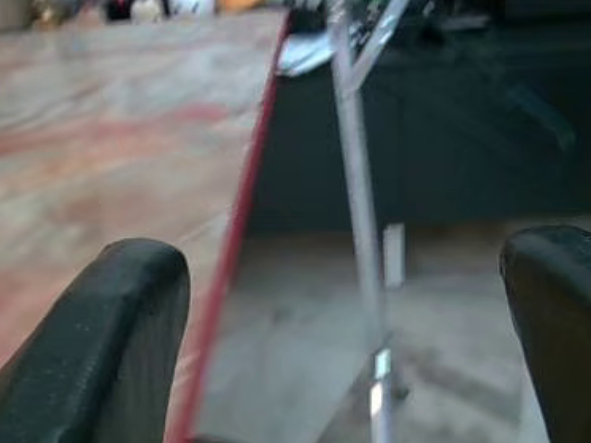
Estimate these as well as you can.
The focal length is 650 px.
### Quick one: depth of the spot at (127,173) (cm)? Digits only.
43.6

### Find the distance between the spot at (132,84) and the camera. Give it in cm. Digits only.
61.0

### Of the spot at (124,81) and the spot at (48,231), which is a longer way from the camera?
spot at (124,81)

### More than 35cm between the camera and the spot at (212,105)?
yes

